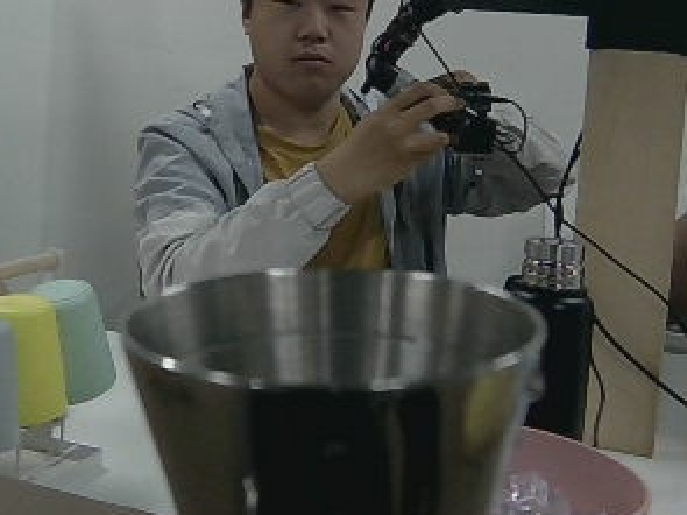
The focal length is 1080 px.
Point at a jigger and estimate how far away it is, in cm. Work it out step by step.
Position in the image: (331, 413)
Opposite edges: (168, 478), (499, 478)
Size in the image = 499 − 168 = 331 px
True size ≈ 4.7 cm
Depth = focal length × true size / size in the image = 1080 × 4.7 / 331 = 15.3 cm
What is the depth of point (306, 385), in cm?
14.3
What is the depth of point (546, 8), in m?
1.09
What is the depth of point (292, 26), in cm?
137.7
